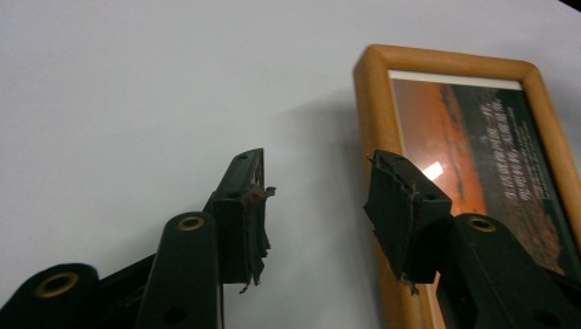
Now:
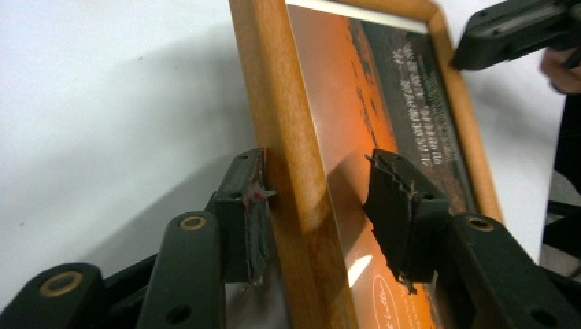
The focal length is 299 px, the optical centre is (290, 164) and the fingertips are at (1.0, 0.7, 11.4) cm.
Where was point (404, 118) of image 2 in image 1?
[489, 158]
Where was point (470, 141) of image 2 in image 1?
[567, 182]
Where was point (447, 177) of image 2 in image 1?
[535, 212]
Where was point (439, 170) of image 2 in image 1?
[526, 205]
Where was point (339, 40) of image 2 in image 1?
[431, 100]
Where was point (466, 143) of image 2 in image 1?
[562, 184]
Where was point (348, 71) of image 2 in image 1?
[437, 122]
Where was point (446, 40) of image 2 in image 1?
[543, 94]
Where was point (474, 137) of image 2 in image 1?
[572, 179]
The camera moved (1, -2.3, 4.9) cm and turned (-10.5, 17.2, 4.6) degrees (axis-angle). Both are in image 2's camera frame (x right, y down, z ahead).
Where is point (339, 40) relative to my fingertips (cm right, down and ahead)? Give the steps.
Match in image 1: (431, 100)
Lens distortion: small
Without the rotation = (431, 100) rotated by (10.5, -17.2, -4.6) degrees = (330, 40)
Parallax in x = 330 - 339 = -9 px, too small to triangulate
Depth by eye ~ 11.1 cm
Right of the camera = (x - centre x) * depth / focal length = (339 - 290) * 11.1 / 299 = 1.8 cm
Down from the camera = (y - centre y) * depth / focal length = (40 - 164) * 11.1 / 299 = -4.6 cm
From the fingertips = (right, down, depth) - fingertips = (1.8, -4.6, 11.1) - (1.0, 0.7, 11.4) = (0.8, -5.3, -0.3) cm
Between the fingers? no
